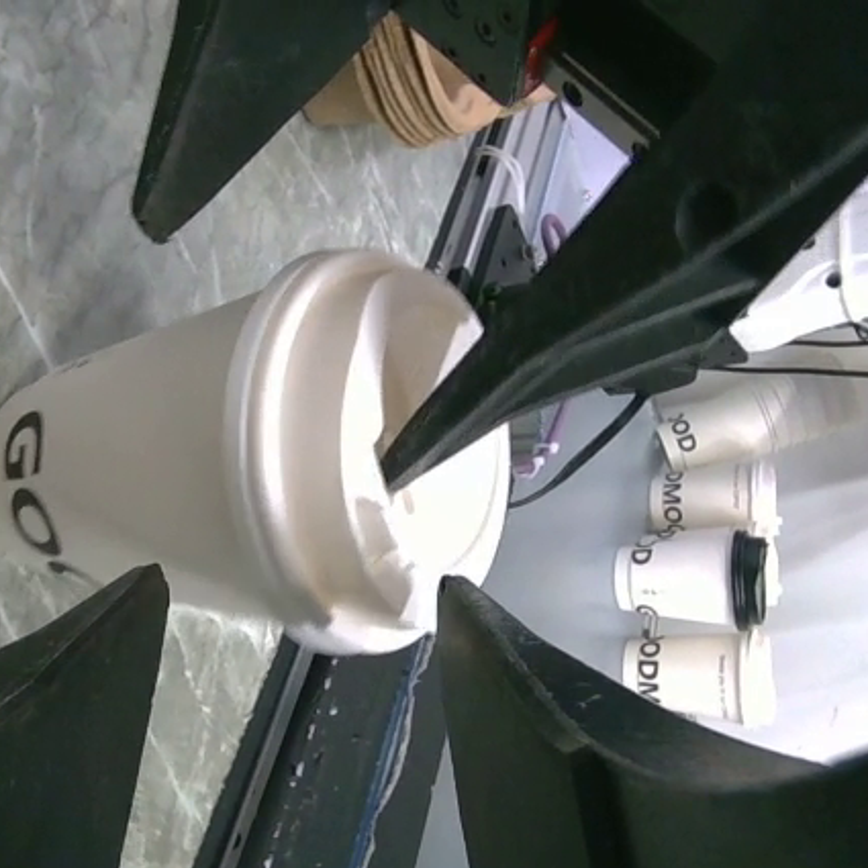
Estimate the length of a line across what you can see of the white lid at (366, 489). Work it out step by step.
Actual size: about 8.2 cm
Edges: (366, 252), (366, 650)
Size in pixels = 650 - 252 = 398 px
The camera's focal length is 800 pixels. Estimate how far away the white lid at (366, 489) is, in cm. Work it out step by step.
Distance from the camera = focal length * actual size / size in pixels = 800 * 8.2 / 398 = 16.5 cm
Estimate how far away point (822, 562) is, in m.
1.193
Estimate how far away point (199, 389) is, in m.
0.156
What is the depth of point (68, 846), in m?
0.098
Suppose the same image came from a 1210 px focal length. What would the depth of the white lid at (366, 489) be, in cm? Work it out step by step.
Distance from the camera = focal length * actual size / size in pixels = 1210 * 8.2 / 398 = 24.9 cm
